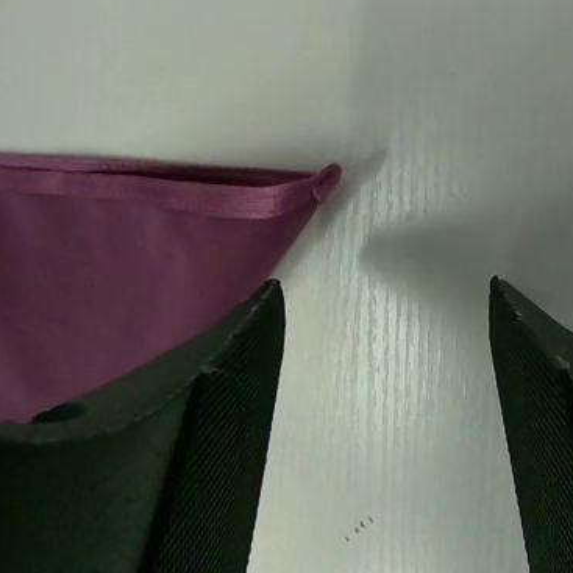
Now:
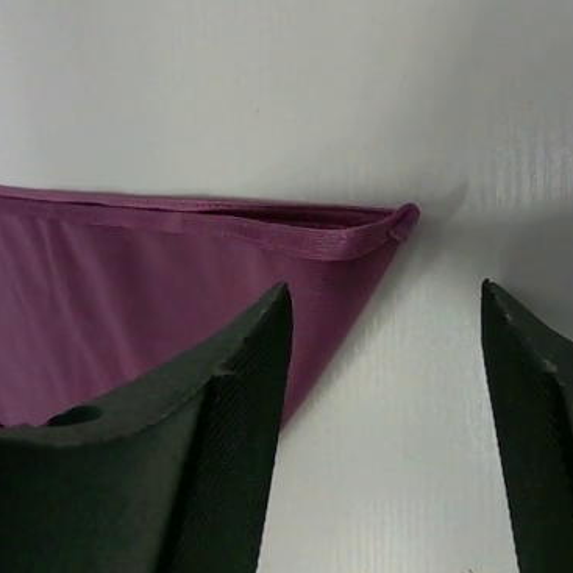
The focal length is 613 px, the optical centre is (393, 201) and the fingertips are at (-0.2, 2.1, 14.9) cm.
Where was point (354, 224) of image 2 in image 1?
[276, 183]
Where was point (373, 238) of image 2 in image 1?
[297, 196]
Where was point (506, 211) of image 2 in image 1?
[426, 176]
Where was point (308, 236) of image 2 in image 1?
[226, 194]
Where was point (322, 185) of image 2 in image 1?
[220, 145]
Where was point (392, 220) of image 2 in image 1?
[317, 180]
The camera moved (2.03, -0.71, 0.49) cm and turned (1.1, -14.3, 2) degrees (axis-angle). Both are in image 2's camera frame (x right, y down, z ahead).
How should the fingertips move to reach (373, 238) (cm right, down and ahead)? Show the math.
Same point in image 1: (297, 196)
Lens distortion: small
Without the rotation = (297, 196) rotated by (-1.1, 14.3, -2) degrees = (451, 208)
Parallax in x = 451 − 373 = 78 px
Pixels from centre = 451 − 393 = 58 px
Depth = (focal length × move right − pixels from centre × move ahead) / parallax = (613 × 2.03 − 58 × 0.49) / 78 = (1244.39 − 28.42) / 78 = 1215.97 / 78 = 15.6 cm
Right of the camera = (x − centre x) × depth / focal length = (373 − 393) × 15.6 / 613 = -0.5 cm
Down from the camera = (y − centre y) × depth / focal length = (238 − 201) × 15.6 / 613 = 0.9 cm
Offset = (right, down, depth) − fingertips = (-0.5, 0.9, 15.6) − (-0.2, 2.1, 14.9) = (-0.3, -1.2, 0.7) cm
Would the fingertips close on that exact spot? maybe
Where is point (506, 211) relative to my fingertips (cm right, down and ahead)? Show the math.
Same point in image 1: (426, 176)
Lens distortion: small
Without the rotation = (426, 176) rotated by (-1.1, 14.3, -2) degrees = (584, 183)
Parallax in x = 584 − 506 = 78 px
Pixels from centre = 584 − 393 = 191 px
Depth = (focal length × move right − pixels from centre × move ahead) / parallax = (613 × 2.03 − 191 × 0.49) / 78 = (1244.39 − 93.59) / 78 = 1150.8 / 78 = 14.8 cm
Right of the camera = (x − centre x) × depth / focal length = (506 − 393) × 14.8 / 613 = 2.7 cm
Down from the camera = (y − centre y) × depth / focal length = (211 − 201) × 14.8 / 613 = 0.2 cm
Offset = (right, down, depth) − fingertips = (2.7, 0.2, 14.8) − (-0.2, 2.1, 14.9) = (2.9, -1.9, -0.1) cm
Would the fingertips close on that exact spot? maybe
